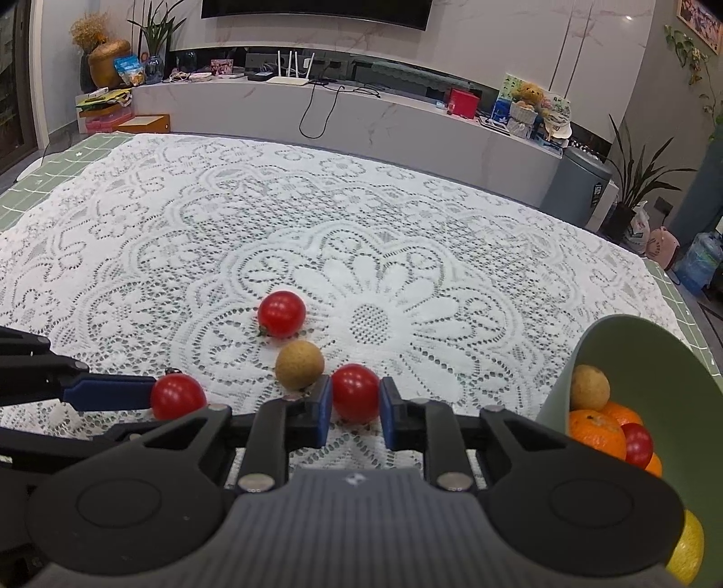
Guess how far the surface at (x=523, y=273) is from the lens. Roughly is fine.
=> Approximately 31 centimetres.
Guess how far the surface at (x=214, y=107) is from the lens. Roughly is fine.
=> Approximately 146 centimetres.
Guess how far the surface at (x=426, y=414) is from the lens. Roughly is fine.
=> Approximately 9 centimetres.
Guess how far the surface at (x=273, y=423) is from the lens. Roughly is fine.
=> Approximately 8 centimetres.
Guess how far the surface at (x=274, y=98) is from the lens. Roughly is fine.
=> Approximately 140 centimetres.
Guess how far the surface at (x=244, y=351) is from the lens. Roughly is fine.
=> Approximately 20 centimetres.
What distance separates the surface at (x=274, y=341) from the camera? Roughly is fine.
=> The depth is 21 centimetres.
